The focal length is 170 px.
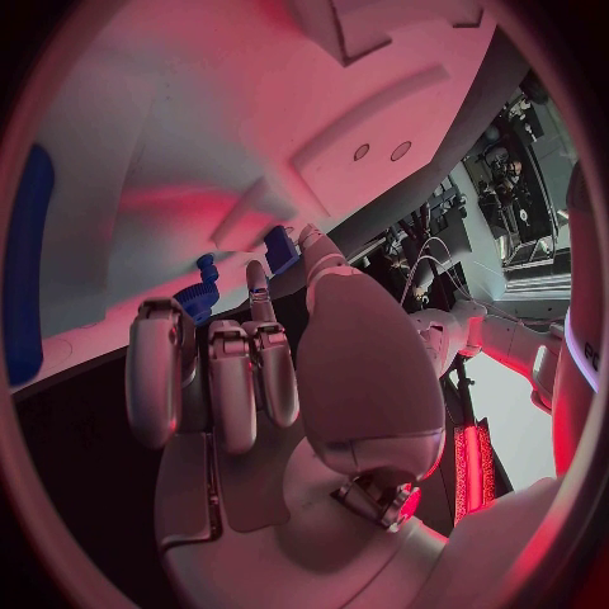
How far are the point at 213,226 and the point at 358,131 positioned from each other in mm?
97

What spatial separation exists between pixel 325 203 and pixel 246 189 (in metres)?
0.075

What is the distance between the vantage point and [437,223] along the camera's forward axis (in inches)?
39.64

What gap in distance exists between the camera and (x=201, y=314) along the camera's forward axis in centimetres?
15.6

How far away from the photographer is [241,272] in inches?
7.50

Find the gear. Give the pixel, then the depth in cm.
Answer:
(197, 298), 14.5 cm

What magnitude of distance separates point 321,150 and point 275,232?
60 mm

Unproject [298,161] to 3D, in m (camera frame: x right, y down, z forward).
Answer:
(-0.001, -0.064, 0.084)

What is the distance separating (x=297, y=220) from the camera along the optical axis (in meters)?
0.140

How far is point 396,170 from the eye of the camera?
5.46 inches

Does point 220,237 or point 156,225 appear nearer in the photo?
point 156,225

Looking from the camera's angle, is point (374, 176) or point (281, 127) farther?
point (374, 176)

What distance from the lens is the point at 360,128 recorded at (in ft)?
0.237

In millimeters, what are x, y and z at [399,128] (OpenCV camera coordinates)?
(67, -95, 80)

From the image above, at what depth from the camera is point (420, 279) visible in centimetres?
121.5

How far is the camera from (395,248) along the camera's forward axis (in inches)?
51.34

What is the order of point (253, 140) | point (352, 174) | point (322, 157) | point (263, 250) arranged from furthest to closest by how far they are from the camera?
1. point (263, 250)
2. point (352, 174)
3. point (322, 157)
4. point (253, 140)

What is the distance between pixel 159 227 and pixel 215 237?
41 millimetres
